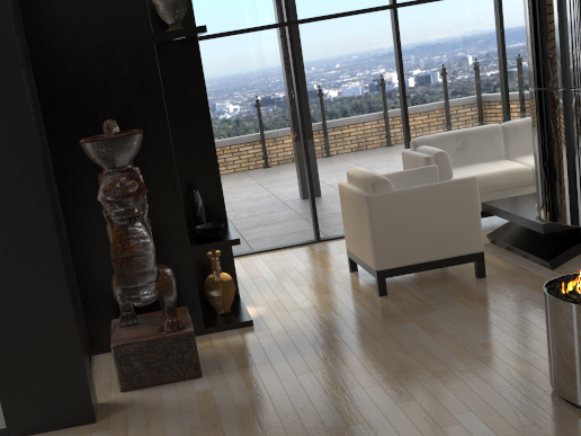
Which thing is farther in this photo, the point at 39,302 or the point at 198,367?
the point at 198,367

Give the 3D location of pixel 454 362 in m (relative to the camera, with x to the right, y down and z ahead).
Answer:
(0.93, 0.82, 5.64)

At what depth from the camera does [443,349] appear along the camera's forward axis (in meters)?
5.89

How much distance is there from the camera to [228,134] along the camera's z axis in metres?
9.45

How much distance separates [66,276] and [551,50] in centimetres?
272

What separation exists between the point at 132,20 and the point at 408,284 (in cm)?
277

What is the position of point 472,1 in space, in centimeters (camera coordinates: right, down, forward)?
(167, -196, 966)

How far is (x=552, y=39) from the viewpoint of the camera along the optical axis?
443 centimetres

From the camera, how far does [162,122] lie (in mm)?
6726

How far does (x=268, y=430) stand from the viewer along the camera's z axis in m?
4.98

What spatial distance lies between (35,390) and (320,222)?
475cm

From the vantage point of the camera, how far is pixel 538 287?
693cm

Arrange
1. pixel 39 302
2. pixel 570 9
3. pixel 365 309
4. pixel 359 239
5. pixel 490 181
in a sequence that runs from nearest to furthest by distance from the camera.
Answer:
pixel 570 9
pixel 39 302
pixel 365 309
pixel 359 239
pixel 490 181

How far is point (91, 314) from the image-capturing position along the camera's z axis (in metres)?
6.82

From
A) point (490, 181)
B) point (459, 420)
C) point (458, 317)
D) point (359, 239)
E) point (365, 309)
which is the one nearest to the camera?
point (459, 420)

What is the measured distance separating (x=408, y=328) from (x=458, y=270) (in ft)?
4.77

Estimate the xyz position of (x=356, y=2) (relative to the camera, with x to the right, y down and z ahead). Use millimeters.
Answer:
(589, -1935, 9482)

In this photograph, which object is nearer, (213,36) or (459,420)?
(459,420)

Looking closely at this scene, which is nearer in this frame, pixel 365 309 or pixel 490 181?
pixel 365 309

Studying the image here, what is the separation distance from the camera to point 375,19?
9.54 meters

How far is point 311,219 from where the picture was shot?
9.69 metres

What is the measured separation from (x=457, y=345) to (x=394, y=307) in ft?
3.58

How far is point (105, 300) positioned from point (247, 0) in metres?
3.64
